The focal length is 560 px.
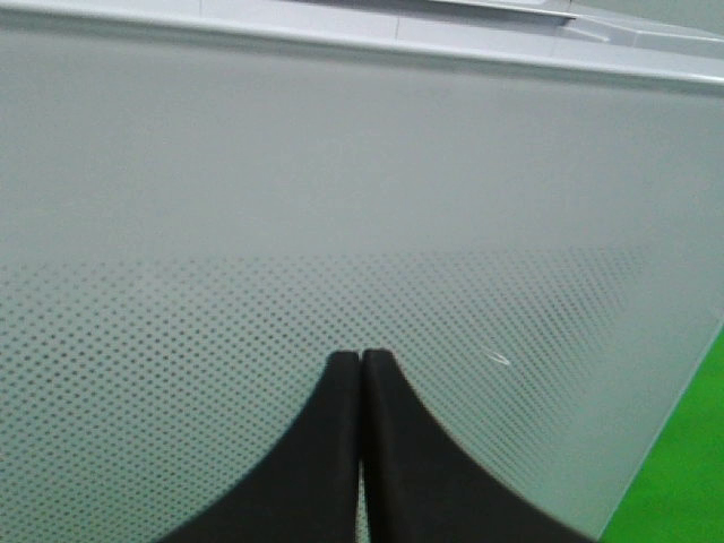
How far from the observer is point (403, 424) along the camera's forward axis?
8.6 cm

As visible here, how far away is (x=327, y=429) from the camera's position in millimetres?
85

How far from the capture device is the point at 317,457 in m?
0.08

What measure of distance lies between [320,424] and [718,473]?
46.8cm

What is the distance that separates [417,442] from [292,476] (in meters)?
0.02

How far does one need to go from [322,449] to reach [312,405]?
0.01 metres

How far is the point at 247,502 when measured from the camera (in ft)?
0.22

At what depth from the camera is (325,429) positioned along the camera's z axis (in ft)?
0.28

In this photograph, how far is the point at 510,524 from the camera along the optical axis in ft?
0.20

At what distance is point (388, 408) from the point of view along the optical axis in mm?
91

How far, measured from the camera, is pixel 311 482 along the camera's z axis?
71 millimetres

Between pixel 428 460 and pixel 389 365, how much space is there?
3.1 cm

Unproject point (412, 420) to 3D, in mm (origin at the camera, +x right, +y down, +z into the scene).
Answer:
(8, 27, 88)

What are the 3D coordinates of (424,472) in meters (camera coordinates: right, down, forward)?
(0.008, 0.030, 0.074)

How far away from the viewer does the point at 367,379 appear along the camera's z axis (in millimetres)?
102

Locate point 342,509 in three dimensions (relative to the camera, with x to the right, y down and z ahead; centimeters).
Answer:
(-0.2, 3.0, 6.5)
